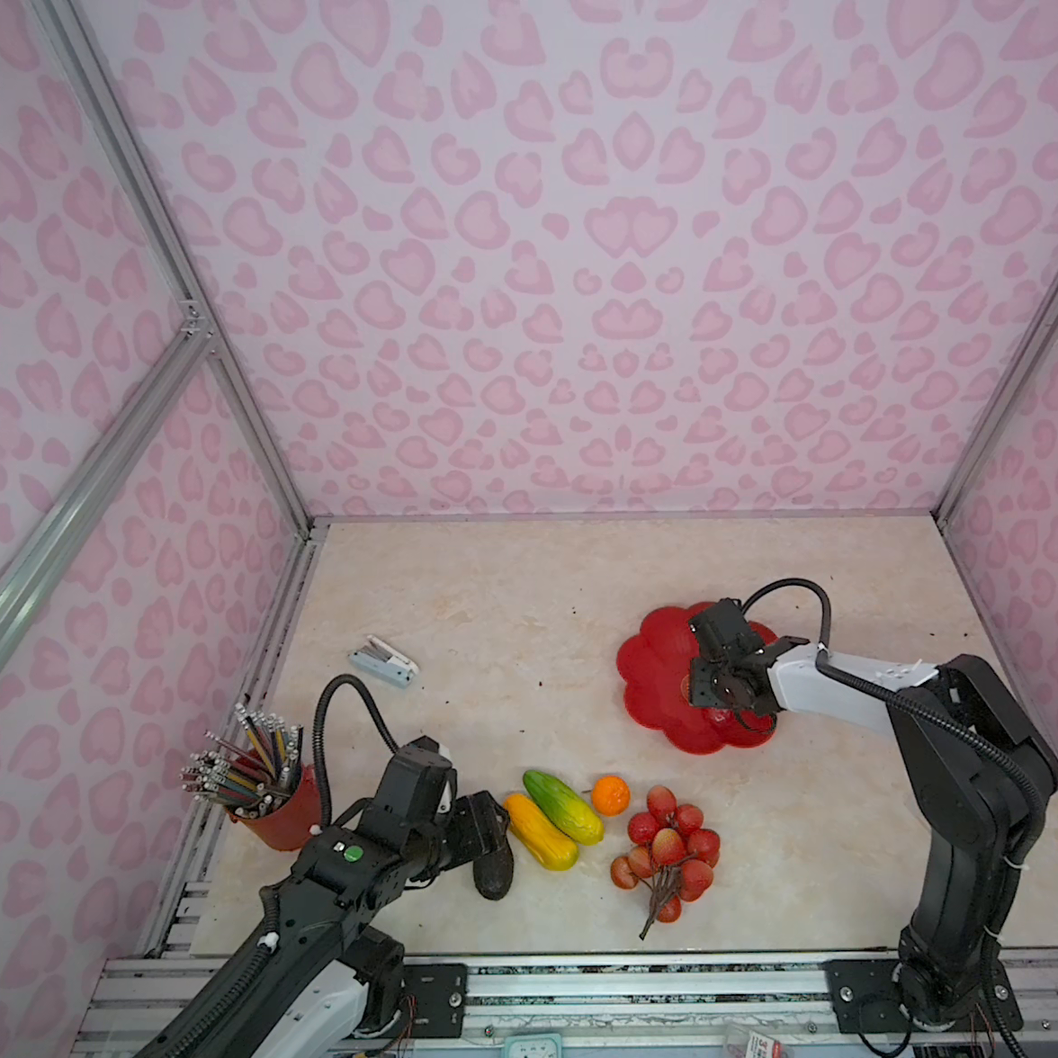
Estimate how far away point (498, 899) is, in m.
0.796
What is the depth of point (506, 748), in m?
0.954
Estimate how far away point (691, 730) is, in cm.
96.3
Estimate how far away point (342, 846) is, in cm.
59.0
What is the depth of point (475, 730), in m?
0.969
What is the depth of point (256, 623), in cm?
113.8
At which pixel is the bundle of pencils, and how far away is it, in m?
(250, 773), 0.808 m
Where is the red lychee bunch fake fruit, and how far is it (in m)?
(671, 854), 0.766 m
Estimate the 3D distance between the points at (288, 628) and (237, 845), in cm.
36.0
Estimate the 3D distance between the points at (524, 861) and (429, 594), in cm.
46.8
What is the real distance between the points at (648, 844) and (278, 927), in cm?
41.0
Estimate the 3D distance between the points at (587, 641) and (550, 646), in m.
0.059
